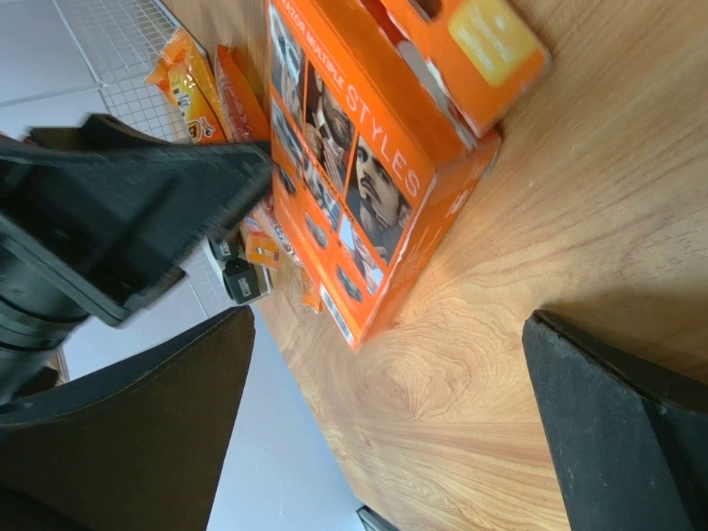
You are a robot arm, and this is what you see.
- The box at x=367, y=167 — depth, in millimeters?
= 148
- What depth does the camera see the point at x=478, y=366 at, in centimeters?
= 19.7
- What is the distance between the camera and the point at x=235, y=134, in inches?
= 12.4
